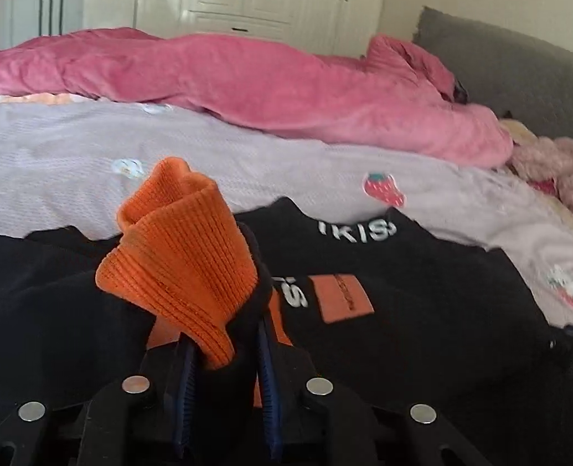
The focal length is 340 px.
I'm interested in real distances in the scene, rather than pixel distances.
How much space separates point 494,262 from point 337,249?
196mm

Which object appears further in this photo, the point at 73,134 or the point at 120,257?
the point at 73,134

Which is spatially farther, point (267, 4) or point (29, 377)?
point (267, 4)

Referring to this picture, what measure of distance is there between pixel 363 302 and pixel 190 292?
183mm

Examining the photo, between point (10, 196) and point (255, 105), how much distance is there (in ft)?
1.248

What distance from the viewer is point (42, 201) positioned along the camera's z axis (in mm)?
249

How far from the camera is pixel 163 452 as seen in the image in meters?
0.057

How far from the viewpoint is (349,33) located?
2566 millimetres

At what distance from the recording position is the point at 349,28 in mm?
2536

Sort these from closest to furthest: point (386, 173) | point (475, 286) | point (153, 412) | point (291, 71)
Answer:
point (153, 412) → point (475, 286) → point (386, 173) → point (291, 71)

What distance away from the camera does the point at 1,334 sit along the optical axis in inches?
4.58

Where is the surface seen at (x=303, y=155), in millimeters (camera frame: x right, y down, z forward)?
(25, -106, 461)

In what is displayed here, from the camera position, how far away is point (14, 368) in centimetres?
10.9

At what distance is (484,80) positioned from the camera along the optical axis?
4.794 feet

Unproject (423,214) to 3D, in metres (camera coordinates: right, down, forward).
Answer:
(0.178, -0.024, 0.416)

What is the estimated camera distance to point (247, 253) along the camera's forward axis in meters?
0.109

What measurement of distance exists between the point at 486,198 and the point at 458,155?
11.0cm

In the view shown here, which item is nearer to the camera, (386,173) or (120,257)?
(120,257)

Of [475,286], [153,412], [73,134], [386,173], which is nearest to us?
[153,412]

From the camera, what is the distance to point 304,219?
1.040 feet

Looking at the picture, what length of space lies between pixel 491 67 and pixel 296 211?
1.782 meters

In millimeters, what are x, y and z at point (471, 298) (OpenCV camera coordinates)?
(173, 58, 277)

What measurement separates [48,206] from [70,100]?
1.288 feet
